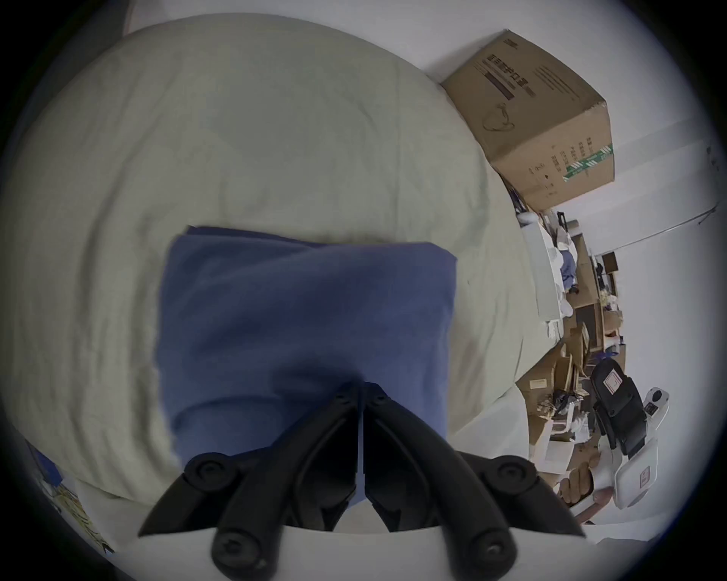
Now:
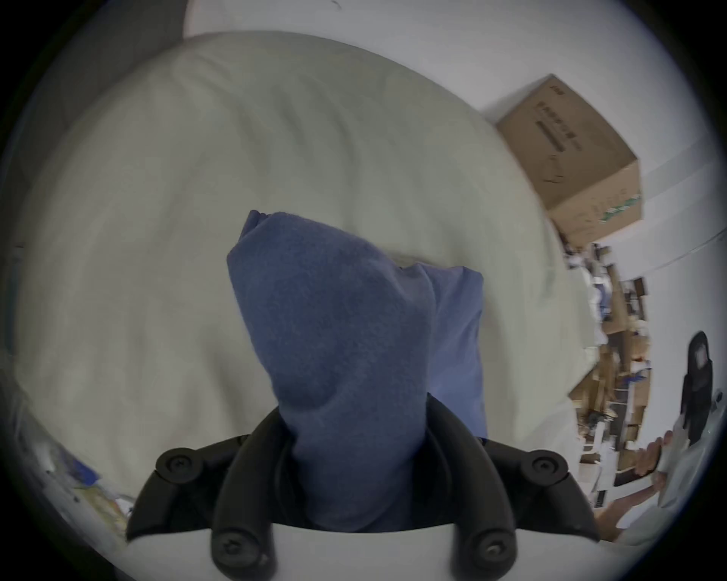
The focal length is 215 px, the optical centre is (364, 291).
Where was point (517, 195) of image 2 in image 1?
[433, 129]
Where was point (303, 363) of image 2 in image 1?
moved
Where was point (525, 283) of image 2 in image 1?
[411, 213]
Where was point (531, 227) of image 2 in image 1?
[449, 161]
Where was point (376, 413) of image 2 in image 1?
moved
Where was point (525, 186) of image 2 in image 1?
[457, 130]
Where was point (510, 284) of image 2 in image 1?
[365, 207]
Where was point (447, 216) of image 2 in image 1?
[246, 128]
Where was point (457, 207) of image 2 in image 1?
[276, 118]
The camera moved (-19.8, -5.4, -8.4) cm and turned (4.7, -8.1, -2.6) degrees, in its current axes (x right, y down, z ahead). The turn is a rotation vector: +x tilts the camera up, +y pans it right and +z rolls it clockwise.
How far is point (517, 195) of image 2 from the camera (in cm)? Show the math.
In image 1: (433, 129)
Lens distortion: too large to triangulate
Depth ≈ 45.1 cm
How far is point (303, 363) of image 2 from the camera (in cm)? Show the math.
In image 1: it moved, so can't triangulate
Depth ≈ 7.1 cm
